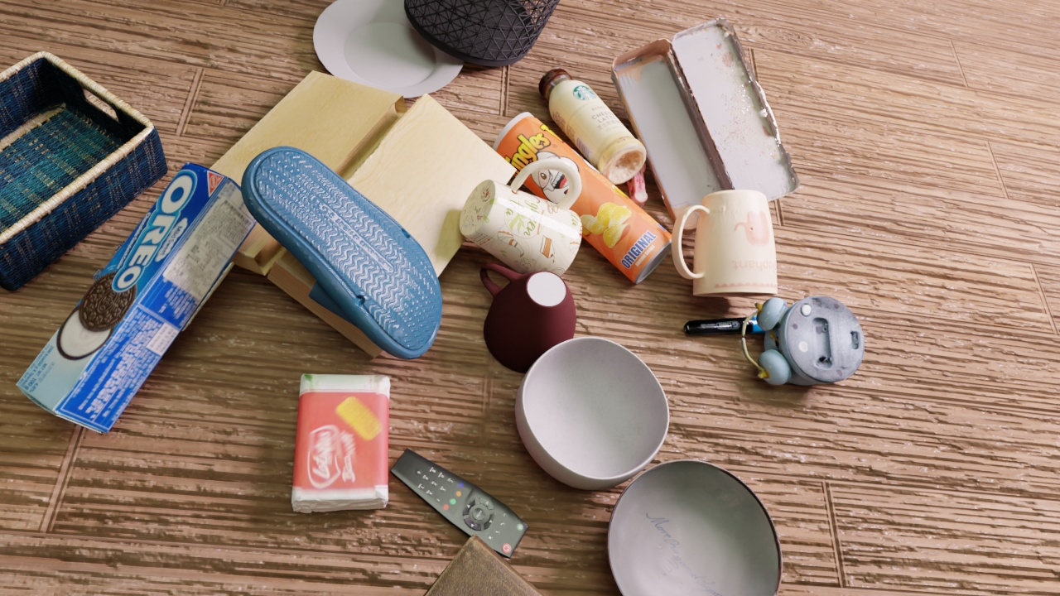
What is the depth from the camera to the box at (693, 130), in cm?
84.2
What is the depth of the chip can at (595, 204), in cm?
80.5
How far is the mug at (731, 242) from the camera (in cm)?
77.2
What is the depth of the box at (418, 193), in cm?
74.6
